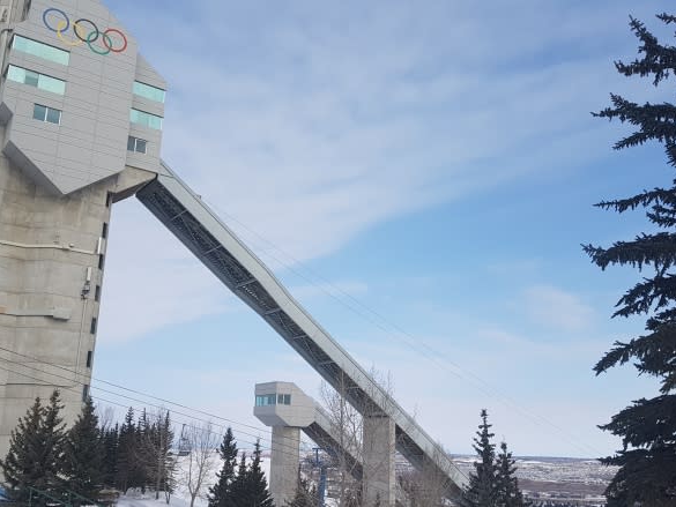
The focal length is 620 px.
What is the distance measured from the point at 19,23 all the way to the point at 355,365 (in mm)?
39123

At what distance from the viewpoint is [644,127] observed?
1523 cm

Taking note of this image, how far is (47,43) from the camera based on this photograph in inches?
1976

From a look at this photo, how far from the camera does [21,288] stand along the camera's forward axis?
49.1m

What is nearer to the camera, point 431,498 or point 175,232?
point 431,498

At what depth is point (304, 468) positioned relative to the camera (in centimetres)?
6968

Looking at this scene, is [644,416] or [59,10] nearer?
[644,416]

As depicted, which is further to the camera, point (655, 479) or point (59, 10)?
point (59, 10)

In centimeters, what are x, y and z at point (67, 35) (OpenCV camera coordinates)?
(-2236, -1805, 5135)

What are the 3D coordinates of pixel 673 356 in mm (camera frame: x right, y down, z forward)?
(7563, 2324, 14040)

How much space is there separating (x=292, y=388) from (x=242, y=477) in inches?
643

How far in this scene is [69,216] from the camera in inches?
1991

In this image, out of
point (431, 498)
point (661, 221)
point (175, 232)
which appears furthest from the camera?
point (175, 232)

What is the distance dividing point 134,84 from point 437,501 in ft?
139

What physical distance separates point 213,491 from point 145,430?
973 inches

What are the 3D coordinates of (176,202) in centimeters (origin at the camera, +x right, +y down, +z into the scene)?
(-1372, -430, 5264)

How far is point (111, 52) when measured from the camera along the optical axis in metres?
53.1

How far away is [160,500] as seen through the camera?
2130 inches

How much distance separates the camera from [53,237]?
4982 centimetres

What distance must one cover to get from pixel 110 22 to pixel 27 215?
59.9ft

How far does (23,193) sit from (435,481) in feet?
133

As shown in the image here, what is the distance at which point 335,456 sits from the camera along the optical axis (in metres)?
55.5

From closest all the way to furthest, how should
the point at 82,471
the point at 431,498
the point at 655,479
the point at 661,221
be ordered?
1. the point at 655,479
2. the point at 661,221
3. the point at 82,471
4. the point at 431,498
